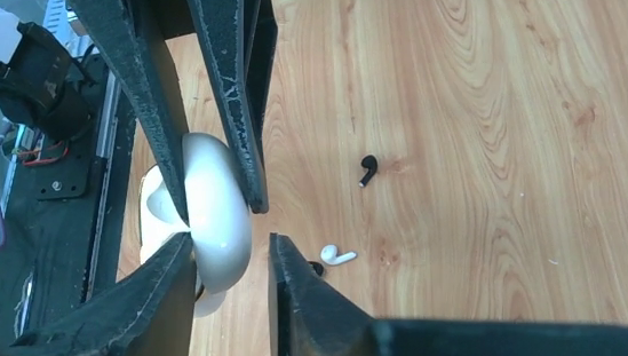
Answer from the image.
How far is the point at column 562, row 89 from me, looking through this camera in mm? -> It's roughly 509 mm from the lens.
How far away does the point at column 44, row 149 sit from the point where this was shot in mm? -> Around 553 mm.
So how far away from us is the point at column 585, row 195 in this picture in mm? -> 465 mm, roughly.
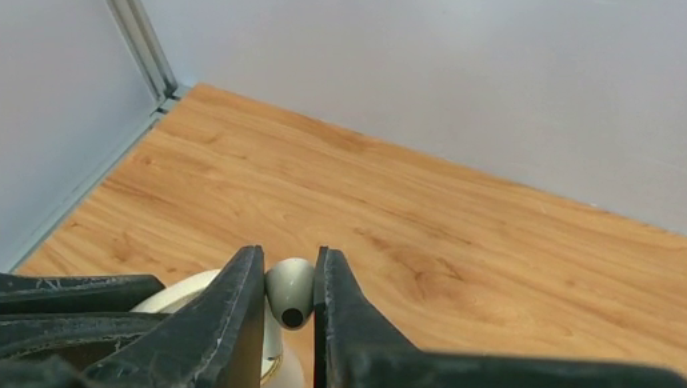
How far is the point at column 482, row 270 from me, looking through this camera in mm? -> It's roughly 585 mm from the lens.
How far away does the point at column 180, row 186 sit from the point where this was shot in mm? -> Around 705 mm.
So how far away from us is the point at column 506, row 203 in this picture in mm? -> 631 mm, roughly.
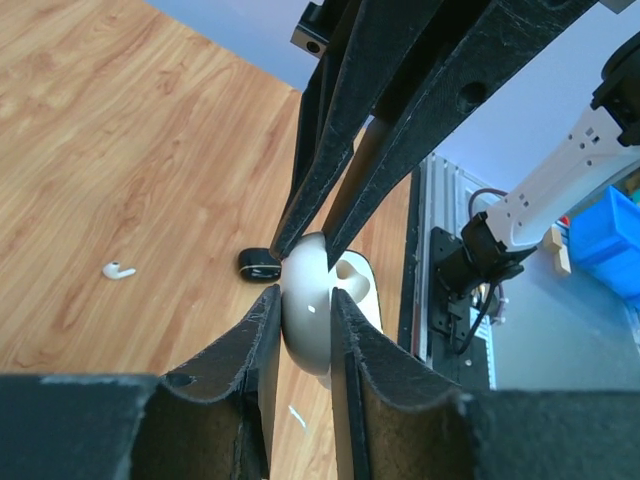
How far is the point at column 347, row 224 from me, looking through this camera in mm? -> It's roughly 150 mm from the lens.
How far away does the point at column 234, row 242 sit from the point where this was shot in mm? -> Around 534 mm.
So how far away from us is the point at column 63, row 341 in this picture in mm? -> 384 mm, roughly.
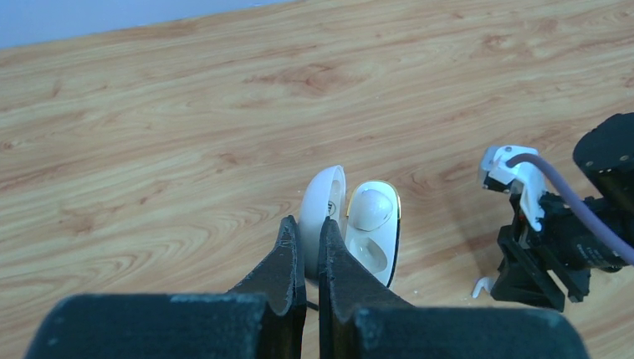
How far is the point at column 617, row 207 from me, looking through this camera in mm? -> It's roughly 274 mm from the lens.
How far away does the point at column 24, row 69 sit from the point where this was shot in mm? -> Around 479 mm.
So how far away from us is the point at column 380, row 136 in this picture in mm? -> 498 mm, roughly.
